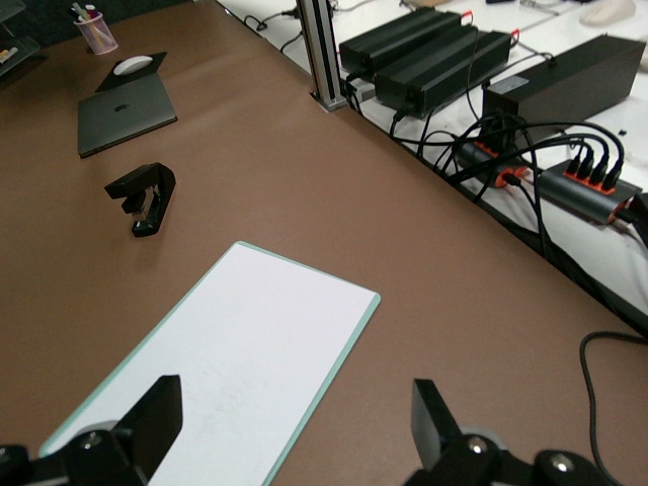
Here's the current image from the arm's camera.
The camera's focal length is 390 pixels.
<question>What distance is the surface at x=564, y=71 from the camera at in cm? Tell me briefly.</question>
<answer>Around 54.5 cm.</answer>
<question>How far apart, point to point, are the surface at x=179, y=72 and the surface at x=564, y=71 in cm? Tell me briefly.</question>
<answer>Approximately 90.2 cm.</answer>
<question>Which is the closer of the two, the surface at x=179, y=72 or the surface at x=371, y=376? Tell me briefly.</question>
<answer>Looks like the surface at x=371, y=376.</answer>
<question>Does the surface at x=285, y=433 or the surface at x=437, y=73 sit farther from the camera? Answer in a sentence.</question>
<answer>The surface at x=437, y=73 is deeper.</answer>
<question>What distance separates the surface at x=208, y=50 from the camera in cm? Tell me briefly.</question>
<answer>Approximately 111.8 cm.</answer>
